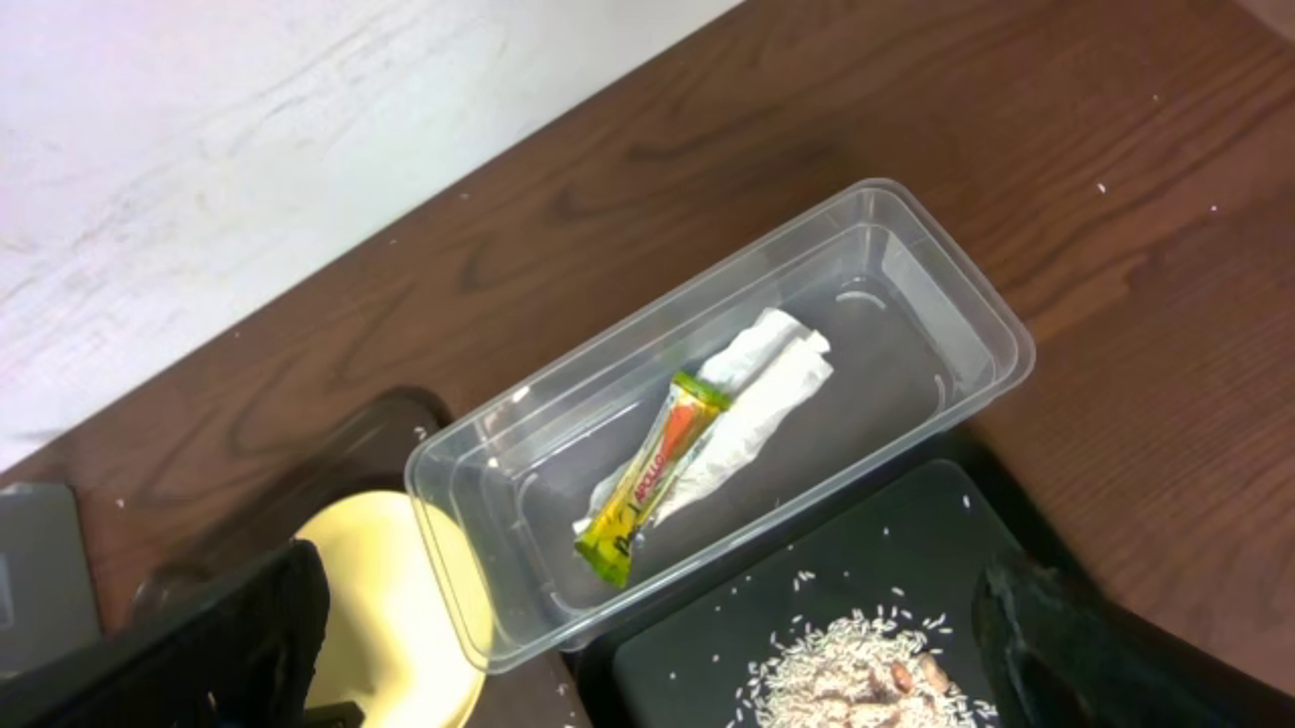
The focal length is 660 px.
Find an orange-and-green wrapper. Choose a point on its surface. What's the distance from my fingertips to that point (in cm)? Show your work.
Where the fingertips would meet: pixel (640, 601), depth ≈ 9.5 cm
Orange-and-green wrapper: pixel (695, 405), depth ≈ 42.3 cm
Forward = object depth - fingertip depth = 42.3 - 9.5 = 32.8 cm
Right of the fingertips ≈ 3.5 cm
Down from the fingertips ≈ -0.6 cm
Distance = sqrt(forward^2 + right^2 + down^2) = sqrt(32.8^2 + 3.5^2 + (-0.6)^2) = 33.0 cm
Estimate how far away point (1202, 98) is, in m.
0.42
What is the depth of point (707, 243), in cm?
48.2
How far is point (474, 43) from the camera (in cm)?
46.0
